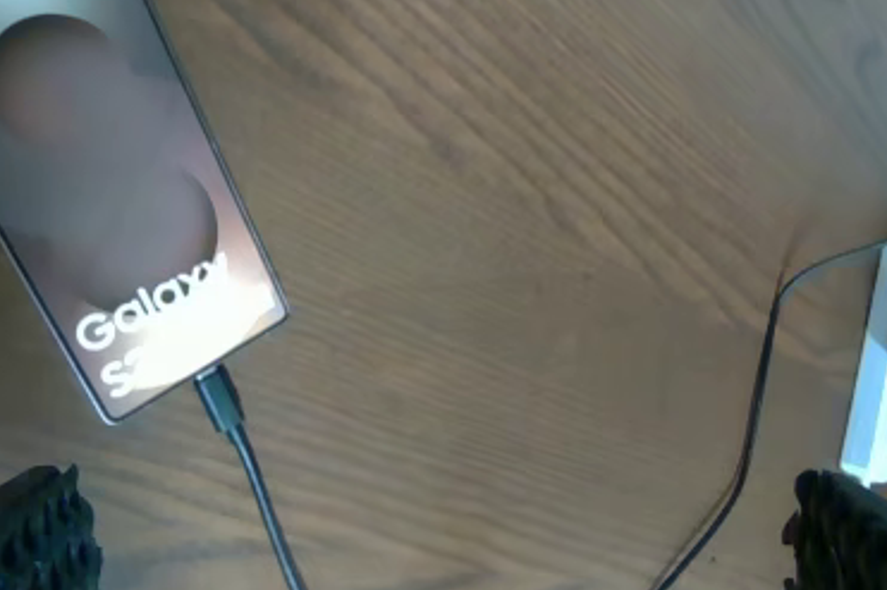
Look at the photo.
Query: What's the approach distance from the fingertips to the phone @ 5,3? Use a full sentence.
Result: Depth-wise, along the approach, the phone @ 5,3 lies in front of the fingers by 17.6 cm.
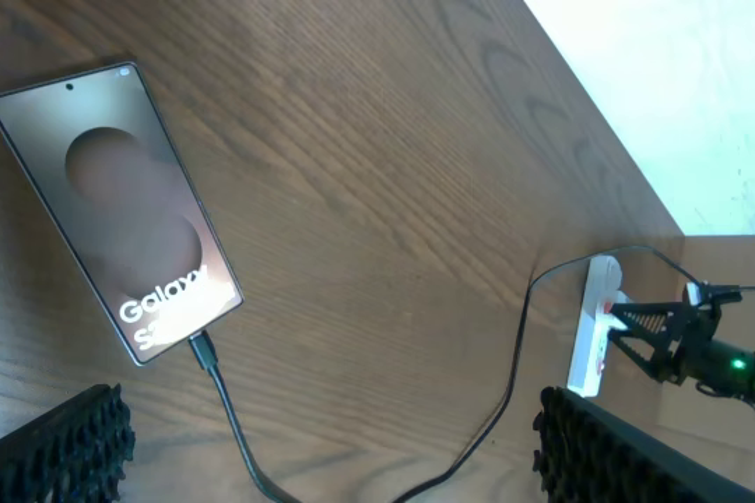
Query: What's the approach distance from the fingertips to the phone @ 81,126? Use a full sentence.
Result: Depth-wise, along the approach, the phone @ 81,126 lies in front of the fingers by 17.6 cm.
